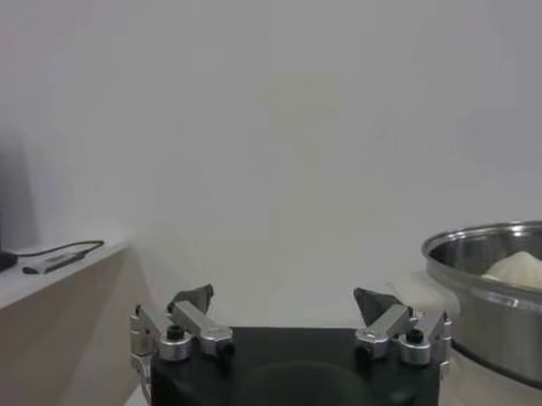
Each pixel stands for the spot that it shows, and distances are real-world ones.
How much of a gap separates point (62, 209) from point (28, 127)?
177 mm

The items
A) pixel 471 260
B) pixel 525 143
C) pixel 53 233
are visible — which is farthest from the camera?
pixel 53 233

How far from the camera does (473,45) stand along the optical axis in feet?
2.060

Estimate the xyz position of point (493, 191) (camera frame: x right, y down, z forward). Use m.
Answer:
(0.404, -0.021, 0.652)

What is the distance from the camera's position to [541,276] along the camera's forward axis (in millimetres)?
389

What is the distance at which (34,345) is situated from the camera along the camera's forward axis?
77.5cm

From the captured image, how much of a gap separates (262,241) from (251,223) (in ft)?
0.132

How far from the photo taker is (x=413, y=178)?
66.2 centimetres

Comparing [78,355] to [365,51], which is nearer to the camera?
[365,51]

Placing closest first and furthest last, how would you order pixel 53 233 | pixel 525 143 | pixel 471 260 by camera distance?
pixel 471 260, pixel 525 143, pixel 53 233

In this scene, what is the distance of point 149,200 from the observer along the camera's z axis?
2.345ft

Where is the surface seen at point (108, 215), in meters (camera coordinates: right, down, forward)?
(-0.326, 0.025, 0.727)

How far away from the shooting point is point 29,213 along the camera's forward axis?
0.744 metres

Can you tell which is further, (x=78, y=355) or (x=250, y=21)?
(x=78, y=355)

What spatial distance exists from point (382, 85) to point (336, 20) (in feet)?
0.466

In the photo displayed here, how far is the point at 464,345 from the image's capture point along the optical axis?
1.015 ft

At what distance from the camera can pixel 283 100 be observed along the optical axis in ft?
2.194

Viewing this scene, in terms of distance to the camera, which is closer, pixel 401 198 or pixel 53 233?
pixel 401 198

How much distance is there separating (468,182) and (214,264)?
0.499 m

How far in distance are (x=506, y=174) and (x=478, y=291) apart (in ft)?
1.499

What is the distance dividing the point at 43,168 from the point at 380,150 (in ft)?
2.178

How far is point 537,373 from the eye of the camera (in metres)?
0.259

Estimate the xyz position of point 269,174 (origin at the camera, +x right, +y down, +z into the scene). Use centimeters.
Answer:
(-0.2, -5.3, 68.6)
